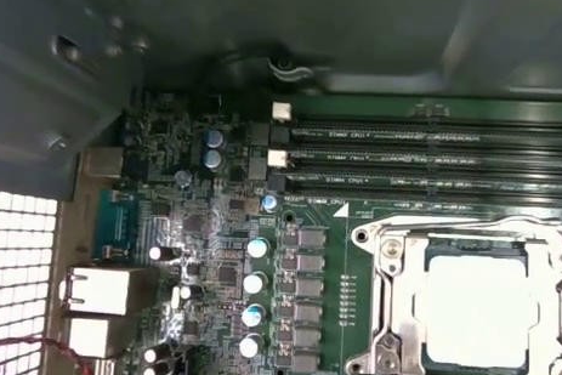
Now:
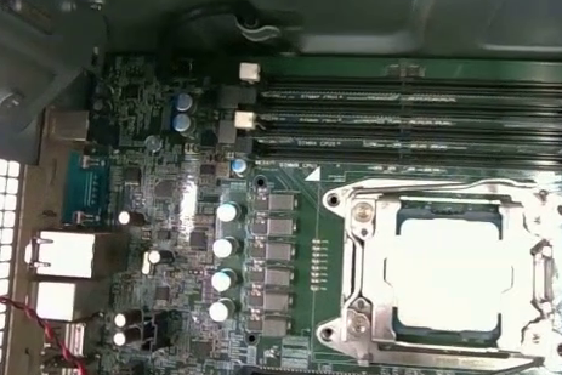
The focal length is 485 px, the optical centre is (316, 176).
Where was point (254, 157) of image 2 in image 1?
[283, 193]
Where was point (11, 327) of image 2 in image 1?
[45, 364]
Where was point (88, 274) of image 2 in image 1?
[121, 311]
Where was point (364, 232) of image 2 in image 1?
[393, 268]
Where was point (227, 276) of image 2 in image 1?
[257, 311]
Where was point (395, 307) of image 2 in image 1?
[423, 343]
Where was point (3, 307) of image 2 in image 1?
[38, 345]
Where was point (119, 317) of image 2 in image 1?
[149, 353]
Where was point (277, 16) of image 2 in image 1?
[308, 57]
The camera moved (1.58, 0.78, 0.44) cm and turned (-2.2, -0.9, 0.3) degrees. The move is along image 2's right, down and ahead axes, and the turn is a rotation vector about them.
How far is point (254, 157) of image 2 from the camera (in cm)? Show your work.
Match in image 1: (283, 193)
Lens distortion: small
With the camera's turn undone = (283, 193) rotated by (2.2, 0.9, -0.3) degrees = (291, 175)
Parallax in x = 291 - 254 = 37 px
Pixels from centre = 291 - 316 = -25 px
Depth = (focal length · move right - pixels from centre · move ahead) / parallax = (485 · 1.58 - (-25) · 0.44) / 37 = (766.3 - (-11)) / 37 = 777.3 / 37 = 21.0 cm
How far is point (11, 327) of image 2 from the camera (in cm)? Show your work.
Match in image 1: (45, 364)
Lens distortion: small
With the camera's turn undone = (45, 364) rotated by (2.2, 0.9, -0.3) degrees = (60, 343)
Parallax in x = 60 - 11 = 49 px
Pixels from centre = 60 - 316 = -256 px
Depth = (focal length · move right - pixels from centre · move ahead) / parallax = (485 · 1.58 - (-256) · 0.44) / 49 = (766.3 - (-112.64)) / 49 = 878.94 / 49 = 17.9 cm
